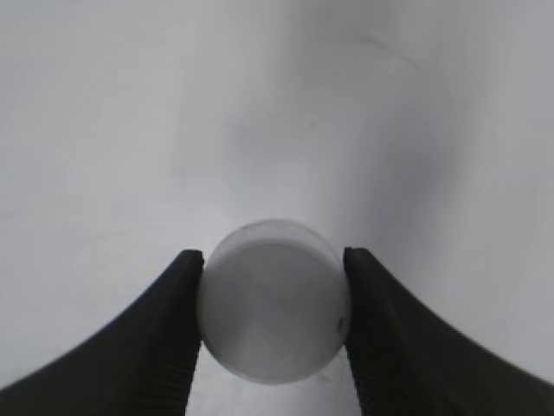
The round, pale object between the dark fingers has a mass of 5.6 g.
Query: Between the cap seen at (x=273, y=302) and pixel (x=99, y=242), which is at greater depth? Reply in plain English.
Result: It would be pixel (x=99, y=242).
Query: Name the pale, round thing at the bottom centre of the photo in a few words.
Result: A whitish bottle cap or lid
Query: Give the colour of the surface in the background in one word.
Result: Grey
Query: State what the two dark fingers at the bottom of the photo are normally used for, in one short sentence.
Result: They are used for gripping and holding objects.
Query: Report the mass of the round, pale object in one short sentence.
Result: The round, pale object has a mass of 5.6 g.
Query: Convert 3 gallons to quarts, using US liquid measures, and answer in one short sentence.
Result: 3 US gallons equal 12 quarts.
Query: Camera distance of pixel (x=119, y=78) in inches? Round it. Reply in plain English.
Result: I'd estimate 8 inches.
